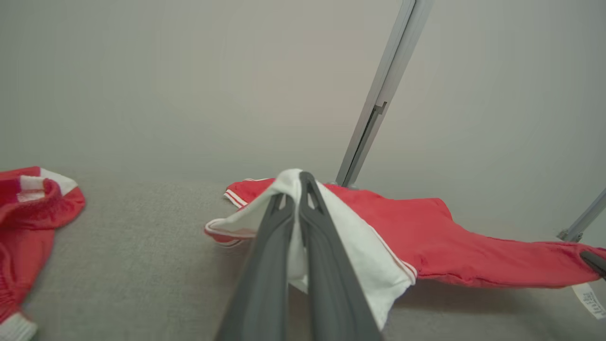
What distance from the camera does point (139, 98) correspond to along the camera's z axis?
0.524 meters

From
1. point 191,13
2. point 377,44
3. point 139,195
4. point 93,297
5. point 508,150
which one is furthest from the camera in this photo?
point 508,150

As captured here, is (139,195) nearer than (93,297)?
No

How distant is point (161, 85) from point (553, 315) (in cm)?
77.8

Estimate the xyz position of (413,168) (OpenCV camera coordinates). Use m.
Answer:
(0.345, 0.009, 0.721)

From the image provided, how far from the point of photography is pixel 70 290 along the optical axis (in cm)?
16.9

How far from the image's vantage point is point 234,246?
24.7cm

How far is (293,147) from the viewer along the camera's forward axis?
24.93 inches

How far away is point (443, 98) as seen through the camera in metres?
0.620

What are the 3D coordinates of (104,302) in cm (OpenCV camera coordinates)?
(-15.2, 10.5, 16.8)

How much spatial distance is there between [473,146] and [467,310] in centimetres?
61.9

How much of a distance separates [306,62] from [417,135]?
0.382 metres

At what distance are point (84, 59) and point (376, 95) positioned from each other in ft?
2.211

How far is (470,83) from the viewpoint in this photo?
1.991 ft

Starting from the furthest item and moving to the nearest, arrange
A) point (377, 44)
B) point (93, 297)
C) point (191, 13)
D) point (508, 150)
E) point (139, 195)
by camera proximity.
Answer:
point (508, 150), point (377, 44), point (191, 13), point (139, 195), point (93, 297)

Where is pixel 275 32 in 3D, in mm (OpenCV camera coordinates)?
(-60, -290, 498)

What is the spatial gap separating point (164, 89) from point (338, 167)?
0.490 meters

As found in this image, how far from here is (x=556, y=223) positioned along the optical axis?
37.03 inches

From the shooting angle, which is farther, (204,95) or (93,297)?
(204,95)

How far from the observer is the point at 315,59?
21.03 inches

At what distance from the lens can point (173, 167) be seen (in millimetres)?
617

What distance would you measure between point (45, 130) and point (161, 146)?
10.74 inches

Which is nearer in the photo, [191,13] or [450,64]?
[191,13]
